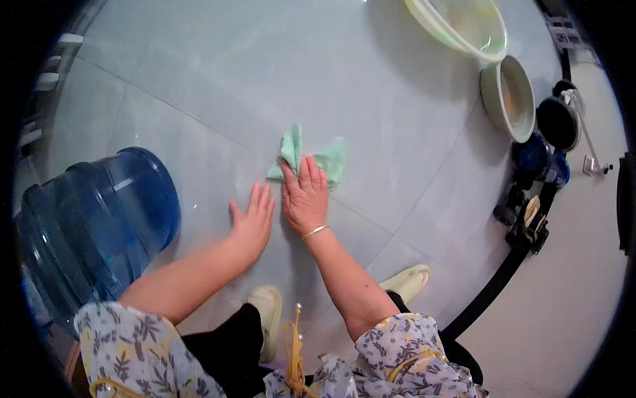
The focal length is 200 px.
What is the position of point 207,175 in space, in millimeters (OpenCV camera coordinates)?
(-246, -62, 377)

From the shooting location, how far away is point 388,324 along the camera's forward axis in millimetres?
230

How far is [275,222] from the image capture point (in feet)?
1.450

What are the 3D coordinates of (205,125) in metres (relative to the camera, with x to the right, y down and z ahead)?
(-0.243, -0.163, 0.345)

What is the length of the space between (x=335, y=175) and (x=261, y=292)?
0.343m

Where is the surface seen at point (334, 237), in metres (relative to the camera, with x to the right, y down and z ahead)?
(0.021, 0.064, 0.397)

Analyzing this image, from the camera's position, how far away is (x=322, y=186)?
407 millimetres

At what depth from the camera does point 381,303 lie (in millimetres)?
270

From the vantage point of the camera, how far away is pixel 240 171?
38.8 centimetres

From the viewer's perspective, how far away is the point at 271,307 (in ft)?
1.555

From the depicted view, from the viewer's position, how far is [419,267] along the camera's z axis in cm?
52.5

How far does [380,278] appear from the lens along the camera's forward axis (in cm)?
56.4

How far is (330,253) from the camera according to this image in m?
0.352
